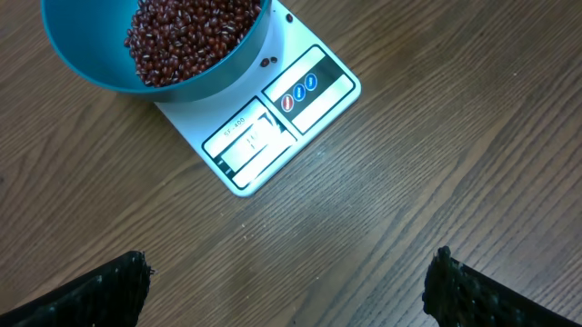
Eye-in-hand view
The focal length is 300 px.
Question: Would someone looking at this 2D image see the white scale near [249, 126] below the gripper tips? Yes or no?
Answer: no

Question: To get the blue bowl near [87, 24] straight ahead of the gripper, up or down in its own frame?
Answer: up

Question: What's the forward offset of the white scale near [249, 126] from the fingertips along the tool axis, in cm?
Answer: 18.2

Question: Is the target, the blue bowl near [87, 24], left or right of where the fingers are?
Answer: left

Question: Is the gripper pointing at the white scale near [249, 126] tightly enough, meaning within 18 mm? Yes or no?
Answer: no

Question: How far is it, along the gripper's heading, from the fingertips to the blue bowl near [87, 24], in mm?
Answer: 188

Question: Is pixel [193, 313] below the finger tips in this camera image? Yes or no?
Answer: yes

